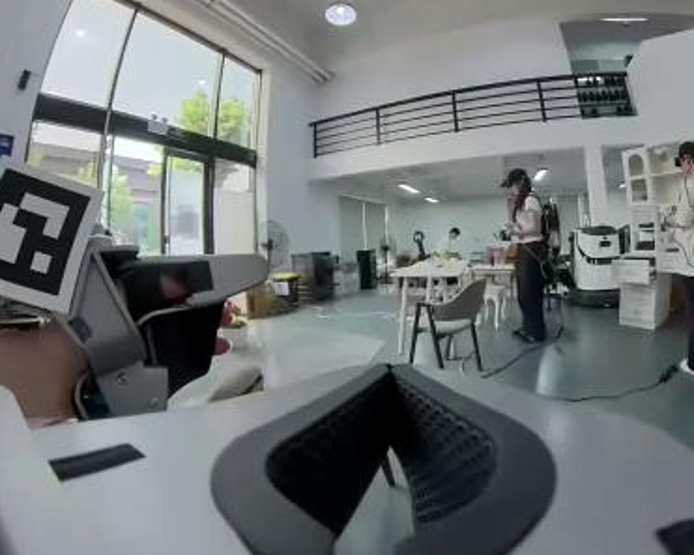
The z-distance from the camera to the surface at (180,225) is 3.76 meters.
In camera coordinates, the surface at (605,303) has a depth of 2.70 meters.
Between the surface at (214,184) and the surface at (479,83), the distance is 4.61 meters.
